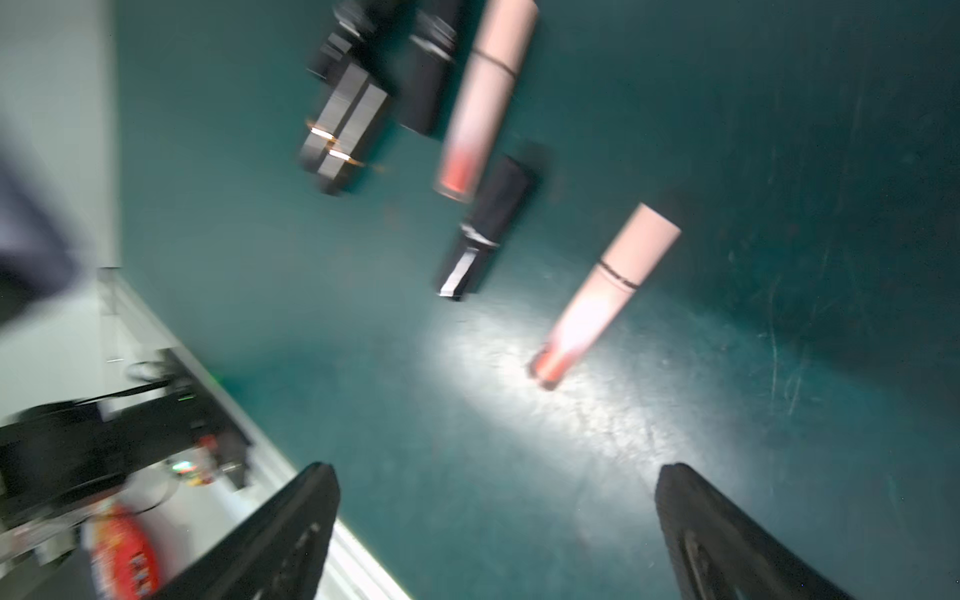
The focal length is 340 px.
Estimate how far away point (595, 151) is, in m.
0.153
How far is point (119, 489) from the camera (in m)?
0.313
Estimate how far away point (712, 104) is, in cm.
13.0
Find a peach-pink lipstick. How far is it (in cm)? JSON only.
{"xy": [603, 296], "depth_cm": 15.2}
